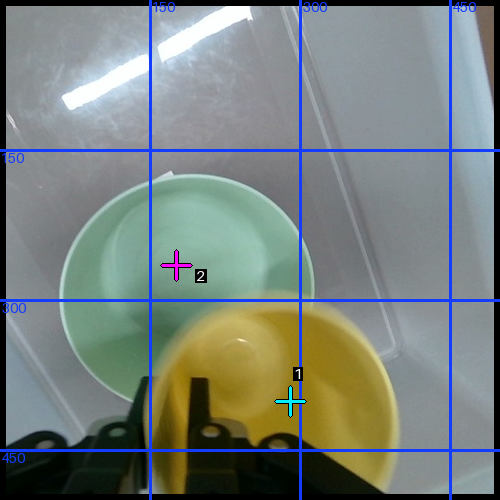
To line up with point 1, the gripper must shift right.
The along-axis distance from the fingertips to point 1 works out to 22 mm.
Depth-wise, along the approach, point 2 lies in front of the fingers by 73 mm.
